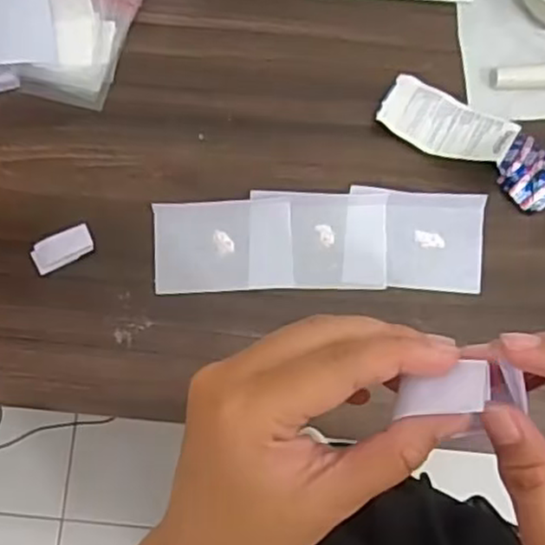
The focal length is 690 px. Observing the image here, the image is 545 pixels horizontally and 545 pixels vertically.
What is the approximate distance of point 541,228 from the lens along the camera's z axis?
0.57 meters

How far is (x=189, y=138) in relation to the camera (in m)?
0.58

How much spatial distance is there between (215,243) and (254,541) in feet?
1.20

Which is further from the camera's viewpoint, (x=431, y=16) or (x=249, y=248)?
(x=431, y=16)

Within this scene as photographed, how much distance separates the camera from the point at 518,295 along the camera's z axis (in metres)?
0.55

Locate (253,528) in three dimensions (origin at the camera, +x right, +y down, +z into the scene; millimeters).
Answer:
(-6, 80, 210)

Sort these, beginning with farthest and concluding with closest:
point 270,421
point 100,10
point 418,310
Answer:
point 100,10, point 418,310, point 270,421

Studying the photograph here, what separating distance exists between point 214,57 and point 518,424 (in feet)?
1.58

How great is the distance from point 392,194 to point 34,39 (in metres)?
0.32

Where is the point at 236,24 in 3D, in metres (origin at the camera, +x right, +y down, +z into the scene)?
(-0.032, -0.213, 0.618)

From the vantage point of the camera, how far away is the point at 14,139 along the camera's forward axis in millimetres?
578

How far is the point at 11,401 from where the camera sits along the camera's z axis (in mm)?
524

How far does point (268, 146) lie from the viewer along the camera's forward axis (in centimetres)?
58.4

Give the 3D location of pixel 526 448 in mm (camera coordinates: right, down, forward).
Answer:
(75, 52, 201)

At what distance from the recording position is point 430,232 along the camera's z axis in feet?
1.85

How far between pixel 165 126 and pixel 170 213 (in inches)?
3.17

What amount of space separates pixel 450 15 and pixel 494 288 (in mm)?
244

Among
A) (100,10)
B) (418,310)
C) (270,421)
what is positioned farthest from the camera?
(100,10)

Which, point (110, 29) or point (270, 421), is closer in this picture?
point (270, 421)

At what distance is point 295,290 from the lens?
1.815ft

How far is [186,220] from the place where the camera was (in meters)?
0.56

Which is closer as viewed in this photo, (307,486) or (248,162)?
(307,486)

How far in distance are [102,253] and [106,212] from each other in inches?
1.35
